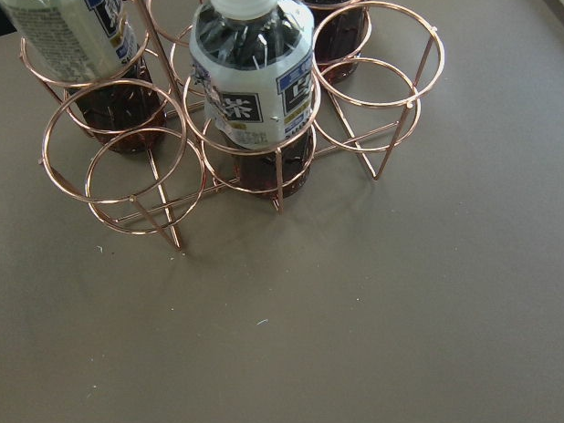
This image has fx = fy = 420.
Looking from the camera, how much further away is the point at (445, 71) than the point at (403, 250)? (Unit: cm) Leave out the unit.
6.2
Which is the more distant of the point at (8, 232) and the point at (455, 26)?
point at (455, 26)
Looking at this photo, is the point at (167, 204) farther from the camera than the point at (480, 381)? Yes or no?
yes
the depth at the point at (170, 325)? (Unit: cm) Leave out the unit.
33.1
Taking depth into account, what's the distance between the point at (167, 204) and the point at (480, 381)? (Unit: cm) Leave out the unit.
28.2
